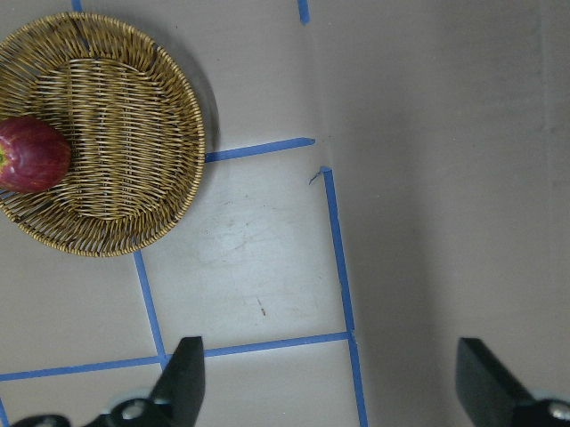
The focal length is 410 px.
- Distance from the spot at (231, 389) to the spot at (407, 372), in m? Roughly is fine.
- 0.22 m
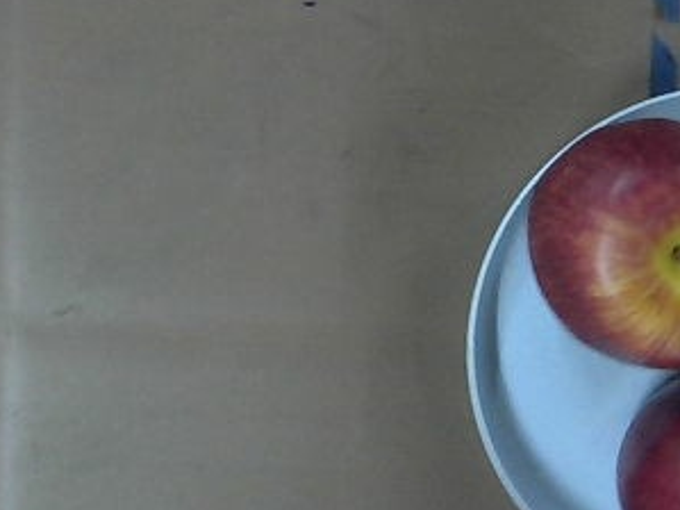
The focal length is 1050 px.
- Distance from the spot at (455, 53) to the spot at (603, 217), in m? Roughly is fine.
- 0.09 m
